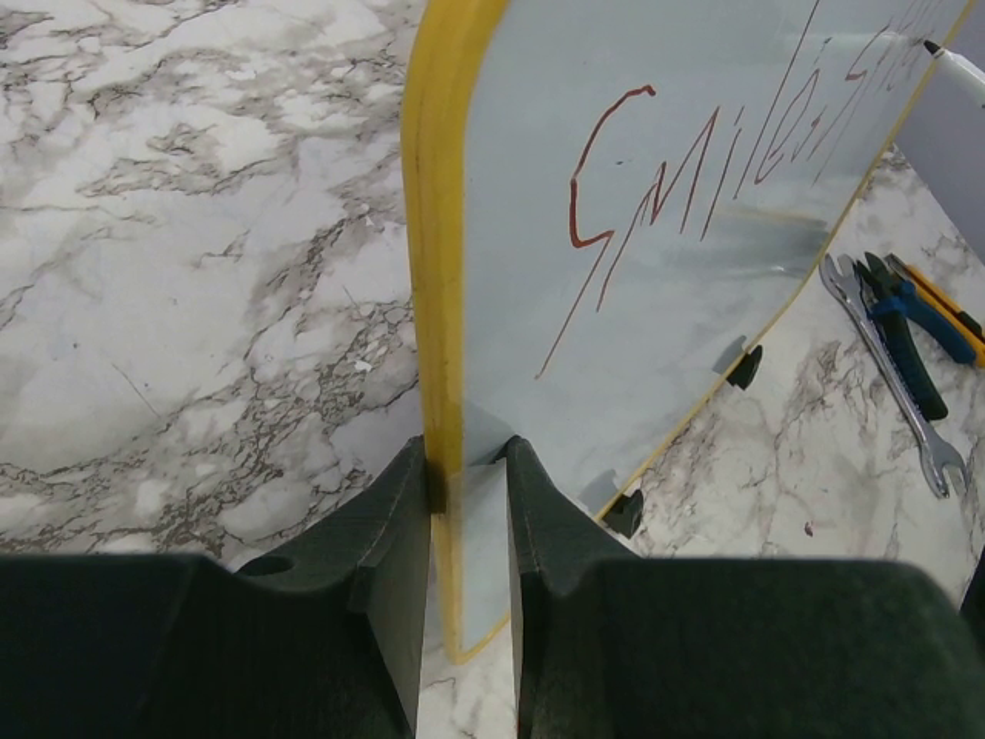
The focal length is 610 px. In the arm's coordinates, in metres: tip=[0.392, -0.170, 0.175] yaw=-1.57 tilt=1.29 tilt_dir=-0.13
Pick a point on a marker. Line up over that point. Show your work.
Marker: pixel (951, 60)
Spot straight below the gripper: (470, 453)
Offset right in the image ≈ 0.200 m
Offset up in the image ≈ 0.182 m
Image right, in the arm's axes = (cos(yaw), sin(yaw)) = (cos(-1.57), sin(-1.57)) = (0.001, -1.000)
Image up, in the arm's axes = (-sin(yaw), cos(yaw)) = (1.000, 0.001)
Move = offset right × image right + offset up × image up = 0.200 × (0.001, -1.000) + 0.182 × (1.000, 0.001) = (0.182, -0.200) m
New position = tip + move = (0.392, -0.170) + (0.182, -0.200) = (0.574, -0.370) m
Distance to move = √(0.182² + (-0.200)²) = 0.270 m
Lined up already (within 0.02 m)? 0.270 ≥ 0.02, so no
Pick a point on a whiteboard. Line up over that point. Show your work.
Whiteboard: pixel (668, 157)
Spot straight below the gripper: (470, 453)
Offset right in the image ≈ 0.016 m
Offset up in the image ≈ 0.046 m
Image right, in the arm's axes = (cos(yaw), sin(yaw)) = (cos(-1.57), sin(-1.57)) = (0.001, -1.000)
Image up, in the arm's axes = (-sin(yaw), cos(yaw)) = (1.000, 0.001)
Move = offset right × image right + offset up × image up = 0.016 × (0.001, -1.000) + 0.046 × (1.000, 0.001) = (0.046, -0.016) m
New position = tip + move = (0.392, -0.170) + (0.046, -0.016) = (0.438, -0.186) m
Distance to move = √(0.046² + (-0.016)²) = 0.049 m
Lined up already (within 0.02 m)? 0.049 ≥ 0.02, so no
